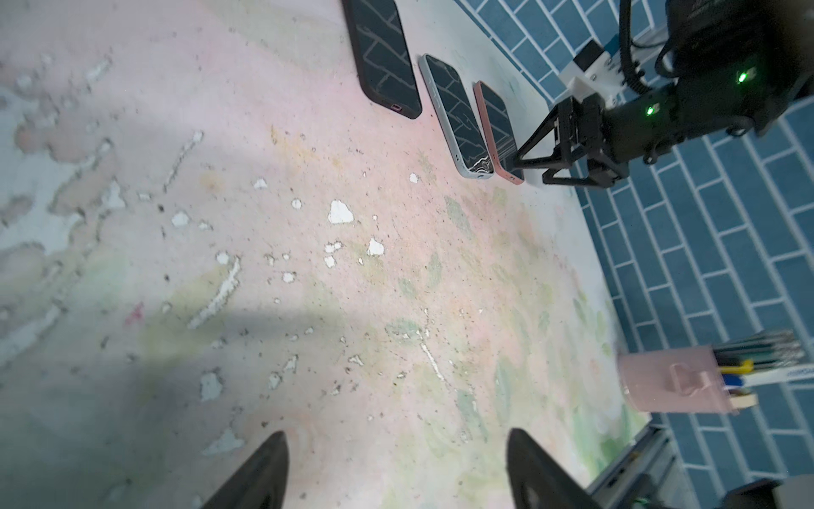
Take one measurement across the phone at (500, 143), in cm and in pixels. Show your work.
Real size ≈ 14.5 cm
Edges: (486, 85), (510, 181)
Size in pixels = sqrt((510 - 486)^2 + (181 - 85)^2) = 99 px
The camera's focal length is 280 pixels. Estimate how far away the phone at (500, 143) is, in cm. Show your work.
Depth = focal length * real size / size in pixels = 280 * 14.5 / 99 = 41.0 cm
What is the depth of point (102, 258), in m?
0.120
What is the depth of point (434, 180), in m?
0.294
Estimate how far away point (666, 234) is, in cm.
57.6
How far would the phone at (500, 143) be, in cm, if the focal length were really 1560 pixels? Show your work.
Depth = focal length * real size / size in pixels = 1560 * 14.5 / 99 = 228.5 cm
